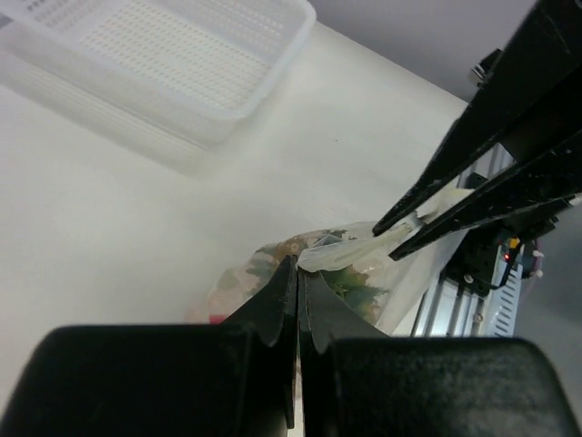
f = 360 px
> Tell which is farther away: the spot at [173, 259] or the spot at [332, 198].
the spot at [332, 198]
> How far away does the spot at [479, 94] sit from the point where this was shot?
129 mm
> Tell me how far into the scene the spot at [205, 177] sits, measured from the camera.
476 mm
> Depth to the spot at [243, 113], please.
407 mm
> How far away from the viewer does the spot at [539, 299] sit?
509 mm
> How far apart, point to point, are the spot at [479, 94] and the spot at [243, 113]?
315 mm
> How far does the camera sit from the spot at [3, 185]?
414 mm
